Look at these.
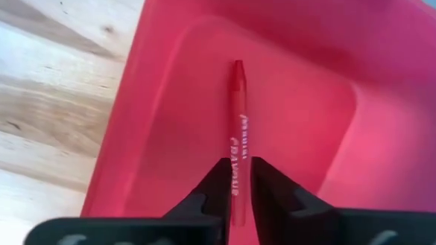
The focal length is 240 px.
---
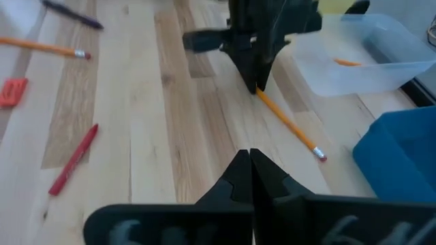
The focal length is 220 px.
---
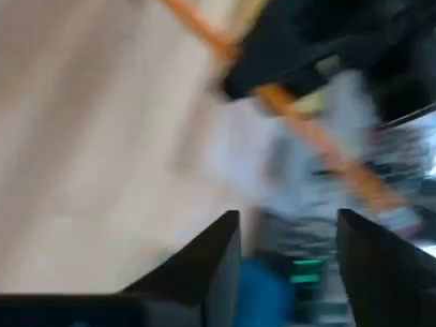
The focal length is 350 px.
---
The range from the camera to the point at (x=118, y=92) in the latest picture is 26.8 centimetres.
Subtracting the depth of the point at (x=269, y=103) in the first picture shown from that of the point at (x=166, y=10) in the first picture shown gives -2.1 centimetres.
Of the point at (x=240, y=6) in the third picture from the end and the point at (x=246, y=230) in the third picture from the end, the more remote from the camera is the point at (x=246, y=230) in the third picture from the end.
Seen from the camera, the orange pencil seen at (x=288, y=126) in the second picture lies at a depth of 30.5 centimetres.
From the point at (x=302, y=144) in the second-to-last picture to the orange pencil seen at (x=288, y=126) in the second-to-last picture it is 3.1 centimetres.
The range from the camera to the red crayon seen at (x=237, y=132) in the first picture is 12.3 centimetres.
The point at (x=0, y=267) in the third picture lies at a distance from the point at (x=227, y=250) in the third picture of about 18.2 centimetres.
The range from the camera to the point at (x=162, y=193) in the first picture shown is 13.3 centimetres.
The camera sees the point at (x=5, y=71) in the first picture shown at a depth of 10.6 centimetres.
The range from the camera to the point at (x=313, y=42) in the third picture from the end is 12.3 centimetres.
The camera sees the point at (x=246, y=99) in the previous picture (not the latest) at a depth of 32.3 centimetres.
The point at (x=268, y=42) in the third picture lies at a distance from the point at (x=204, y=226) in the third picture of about 27.7 centimetres.
